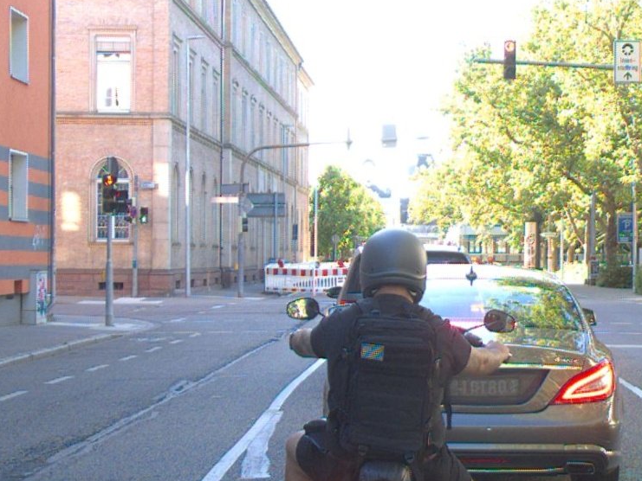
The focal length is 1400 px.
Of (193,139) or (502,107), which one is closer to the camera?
(193,139)

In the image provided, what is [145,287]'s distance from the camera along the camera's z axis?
160 feet

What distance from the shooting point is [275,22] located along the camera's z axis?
7571cm

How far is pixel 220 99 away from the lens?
60555 millimetres

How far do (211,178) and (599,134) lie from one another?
1617cm

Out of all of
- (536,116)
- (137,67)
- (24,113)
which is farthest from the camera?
(536,116)

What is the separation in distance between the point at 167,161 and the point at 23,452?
37704mm

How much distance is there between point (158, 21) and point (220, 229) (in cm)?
1362

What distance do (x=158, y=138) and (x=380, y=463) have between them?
4456 centimetres

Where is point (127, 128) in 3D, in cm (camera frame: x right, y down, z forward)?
(-659, -369, 4904)

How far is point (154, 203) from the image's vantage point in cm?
4891

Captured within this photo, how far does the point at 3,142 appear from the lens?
2835cm

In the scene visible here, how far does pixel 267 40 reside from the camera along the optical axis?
248ft

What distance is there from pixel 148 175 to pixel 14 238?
20.0 meters

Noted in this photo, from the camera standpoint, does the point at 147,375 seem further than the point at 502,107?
No

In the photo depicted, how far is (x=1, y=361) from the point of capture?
20.8m

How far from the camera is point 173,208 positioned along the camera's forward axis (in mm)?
49461

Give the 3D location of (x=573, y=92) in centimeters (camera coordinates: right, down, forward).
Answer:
(1066, -596, 5848)

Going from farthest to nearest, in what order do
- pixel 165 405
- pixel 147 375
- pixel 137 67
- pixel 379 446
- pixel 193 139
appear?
pixel 193 139 > pixel 137 67 > pixel 147 375 > pixel 165 405 > pixel 379 446

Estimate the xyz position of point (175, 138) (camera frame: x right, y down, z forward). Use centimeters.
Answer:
(-509, -342, 5019)

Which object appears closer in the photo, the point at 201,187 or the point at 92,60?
the point at 92,60

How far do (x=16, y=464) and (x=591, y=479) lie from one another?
15.0 ft

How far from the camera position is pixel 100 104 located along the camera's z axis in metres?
49.5
